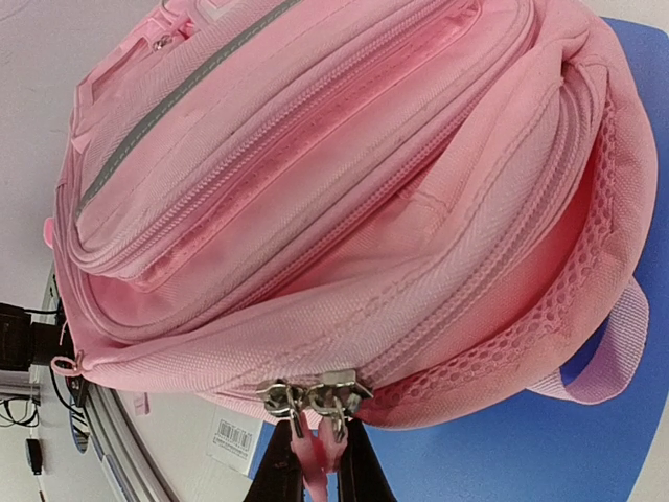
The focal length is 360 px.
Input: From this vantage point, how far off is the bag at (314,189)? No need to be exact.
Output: 11 cm.
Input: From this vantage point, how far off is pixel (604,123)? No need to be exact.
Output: 8 cm.
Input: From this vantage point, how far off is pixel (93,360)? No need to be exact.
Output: 11 cm.
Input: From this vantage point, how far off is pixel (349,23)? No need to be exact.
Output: 11 cm.
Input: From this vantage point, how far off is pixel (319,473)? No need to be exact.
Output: 7 cm.
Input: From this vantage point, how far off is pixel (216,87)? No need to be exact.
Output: 13 cm.
